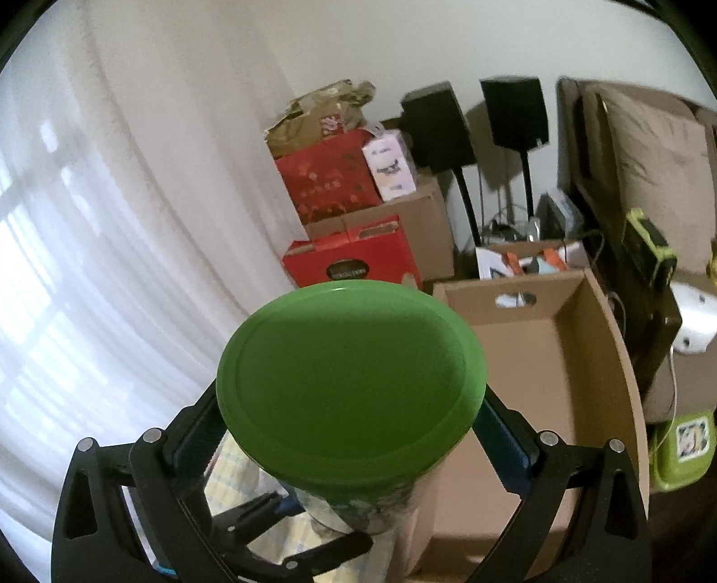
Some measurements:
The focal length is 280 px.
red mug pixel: Not visible.
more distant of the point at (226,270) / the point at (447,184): point at (447,184)
